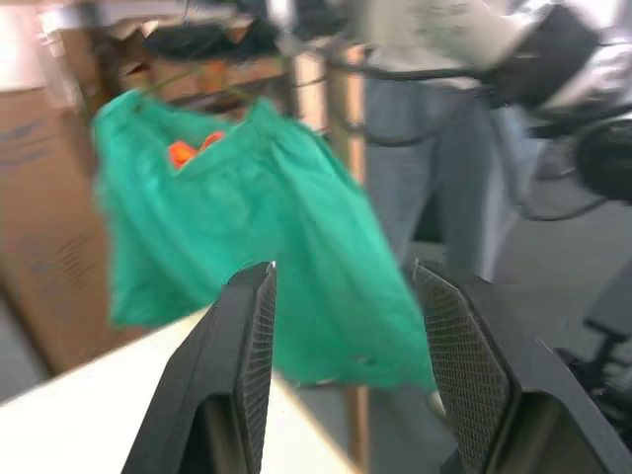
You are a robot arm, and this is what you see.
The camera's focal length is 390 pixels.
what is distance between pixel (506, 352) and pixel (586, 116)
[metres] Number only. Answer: 0.253
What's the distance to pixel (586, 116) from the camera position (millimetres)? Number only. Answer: 247
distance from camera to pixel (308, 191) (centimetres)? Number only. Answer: 38.6
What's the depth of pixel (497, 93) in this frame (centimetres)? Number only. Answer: 25.8
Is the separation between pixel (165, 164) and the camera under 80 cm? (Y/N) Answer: Y
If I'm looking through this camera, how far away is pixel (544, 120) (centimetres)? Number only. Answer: 26.1
